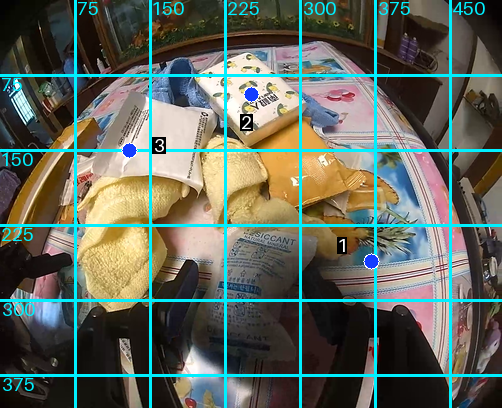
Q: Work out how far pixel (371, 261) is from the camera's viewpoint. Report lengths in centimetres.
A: 11.7 cm.
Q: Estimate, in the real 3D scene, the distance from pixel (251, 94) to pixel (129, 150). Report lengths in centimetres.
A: 9.0 cm.
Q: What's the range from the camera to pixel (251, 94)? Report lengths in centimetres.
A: 11.6 cm.
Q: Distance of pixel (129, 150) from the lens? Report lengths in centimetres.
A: 10.1 cm.
